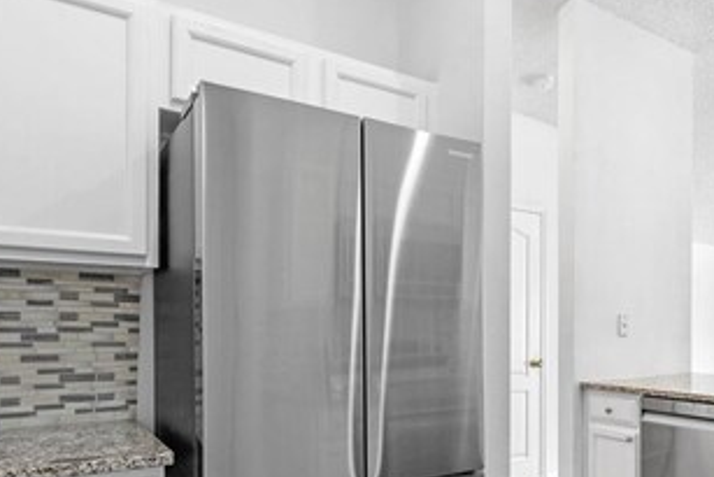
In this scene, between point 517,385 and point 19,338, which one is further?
point 517,385

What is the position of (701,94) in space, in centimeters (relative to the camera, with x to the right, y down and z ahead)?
(235, -99, 402)

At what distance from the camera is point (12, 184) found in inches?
72.0

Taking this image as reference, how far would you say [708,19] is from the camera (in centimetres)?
337

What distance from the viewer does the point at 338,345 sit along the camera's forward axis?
1.63 m

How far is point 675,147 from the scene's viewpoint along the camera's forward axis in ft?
11.9

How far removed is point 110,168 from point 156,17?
1.49ft

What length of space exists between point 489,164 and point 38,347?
151cm

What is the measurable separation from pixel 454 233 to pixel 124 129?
0.95m

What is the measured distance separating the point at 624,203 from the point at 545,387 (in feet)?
4.98

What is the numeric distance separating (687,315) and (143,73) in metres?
3.15

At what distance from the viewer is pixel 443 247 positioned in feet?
5.92

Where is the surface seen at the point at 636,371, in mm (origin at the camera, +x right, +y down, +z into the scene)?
(1590, 746, 3233)

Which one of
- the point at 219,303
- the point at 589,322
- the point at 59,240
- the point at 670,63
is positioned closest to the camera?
the point at 219,303

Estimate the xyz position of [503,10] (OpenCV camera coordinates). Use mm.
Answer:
(530, -783, 2238)

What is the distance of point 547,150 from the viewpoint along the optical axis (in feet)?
14.8

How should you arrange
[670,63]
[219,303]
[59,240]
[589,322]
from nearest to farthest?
[219,303] < [59,240] < [589,322] < [670,63]

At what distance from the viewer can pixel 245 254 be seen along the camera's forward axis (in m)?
1.58

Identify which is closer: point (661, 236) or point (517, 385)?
point (661, 236)

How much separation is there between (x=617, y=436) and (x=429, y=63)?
194 cm

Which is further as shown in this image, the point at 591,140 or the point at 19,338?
the point at 591,140

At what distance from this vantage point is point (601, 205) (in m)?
3.25

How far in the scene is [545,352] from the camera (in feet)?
13.8
